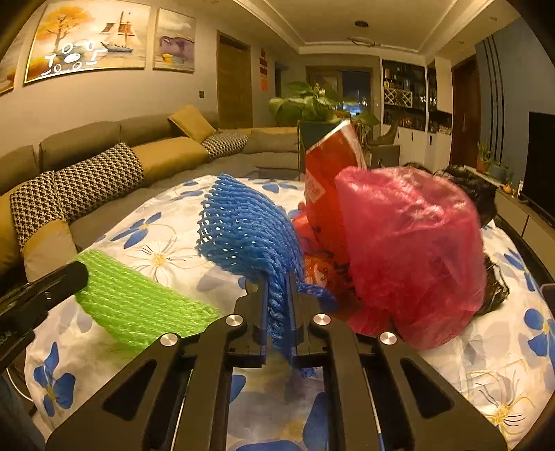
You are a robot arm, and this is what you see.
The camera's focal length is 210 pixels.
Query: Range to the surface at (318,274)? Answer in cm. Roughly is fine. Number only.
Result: 13
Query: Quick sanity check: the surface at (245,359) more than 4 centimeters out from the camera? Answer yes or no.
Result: yes
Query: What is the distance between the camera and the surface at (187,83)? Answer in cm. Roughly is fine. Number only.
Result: 170
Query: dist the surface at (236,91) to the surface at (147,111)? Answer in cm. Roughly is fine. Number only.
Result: 162
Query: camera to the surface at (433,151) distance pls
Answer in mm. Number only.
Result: 3144
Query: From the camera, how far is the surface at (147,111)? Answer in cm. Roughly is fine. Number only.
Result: 140
